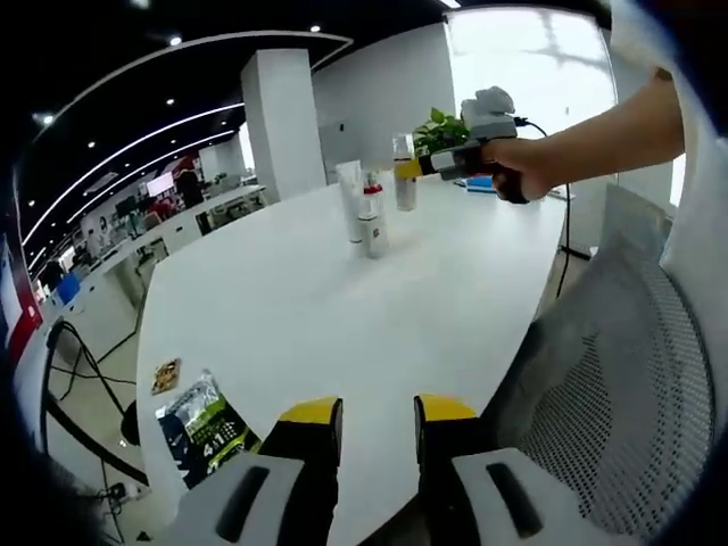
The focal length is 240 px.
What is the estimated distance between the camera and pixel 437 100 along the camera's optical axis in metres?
1.988

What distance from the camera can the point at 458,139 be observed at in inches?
36.75

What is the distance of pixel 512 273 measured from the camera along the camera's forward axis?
0.371 meters

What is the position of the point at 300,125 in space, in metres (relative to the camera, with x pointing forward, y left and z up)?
(2.339, 0.913, 1.986)

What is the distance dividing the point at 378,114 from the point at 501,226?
2902 millimetres

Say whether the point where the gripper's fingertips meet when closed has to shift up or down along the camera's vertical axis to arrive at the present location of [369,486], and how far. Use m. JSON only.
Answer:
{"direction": "down", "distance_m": 0.113}

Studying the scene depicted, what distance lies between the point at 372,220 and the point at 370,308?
0.554 feet

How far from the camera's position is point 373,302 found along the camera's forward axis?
35.2 centimetres

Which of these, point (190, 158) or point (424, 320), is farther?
point (190, 158)

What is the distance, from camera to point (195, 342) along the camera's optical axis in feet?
1.017

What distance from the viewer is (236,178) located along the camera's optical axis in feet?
10.507

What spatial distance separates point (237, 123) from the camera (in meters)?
4.084

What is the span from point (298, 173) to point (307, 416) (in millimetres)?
3084

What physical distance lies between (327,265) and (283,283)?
91 mm

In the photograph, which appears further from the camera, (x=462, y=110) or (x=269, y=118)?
(x=269, y=118)

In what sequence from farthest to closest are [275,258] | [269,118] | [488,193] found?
[269,118], [488,193], [275,258]

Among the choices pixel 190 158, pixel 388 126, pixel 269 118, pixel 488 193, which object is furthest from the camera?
pixel 190 158

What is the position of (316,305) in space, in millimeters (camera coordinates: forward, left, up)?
(361, 90, -26)

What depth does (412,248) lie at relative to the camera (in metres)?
0.479

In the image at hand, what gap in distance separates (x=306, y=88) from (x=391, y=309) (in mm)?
3189

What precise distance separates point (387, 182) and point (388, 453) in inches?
46.25

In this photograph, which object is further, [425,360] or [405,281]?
[405,281]

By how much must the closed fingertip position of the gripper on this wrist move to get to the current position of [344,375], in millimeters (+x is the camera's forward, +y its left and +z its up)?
(127, 32, -45)

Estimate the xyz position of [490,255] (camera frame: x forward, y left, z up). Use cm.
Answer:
(42.7, -22.4, 6.5)

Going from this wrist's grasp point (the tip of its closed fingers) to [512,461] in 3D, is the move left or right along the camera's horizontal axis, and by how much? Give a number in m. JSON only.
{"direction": "right", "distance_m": 0.044}

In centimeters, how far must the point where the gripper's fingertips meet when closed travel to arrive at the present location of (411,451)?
10.9

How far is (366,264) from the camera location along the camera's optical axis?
17.54 inches
